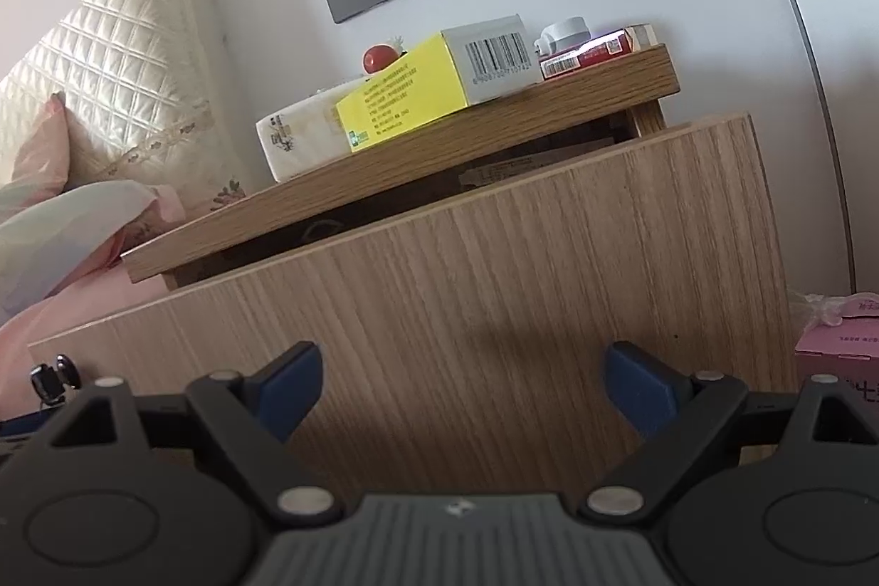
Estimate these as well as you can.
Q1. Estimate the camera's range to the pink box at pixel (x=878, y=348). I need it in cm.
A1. about 40.1cm

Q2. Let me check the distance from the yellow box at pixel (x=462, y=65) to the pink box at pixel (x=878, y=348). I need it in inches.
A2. about 19.4in

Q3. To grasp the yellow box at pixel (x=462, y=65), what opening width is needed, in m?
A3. about 0.038m

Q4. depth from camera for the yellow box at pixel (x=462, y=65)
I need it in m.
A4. about 0.242m

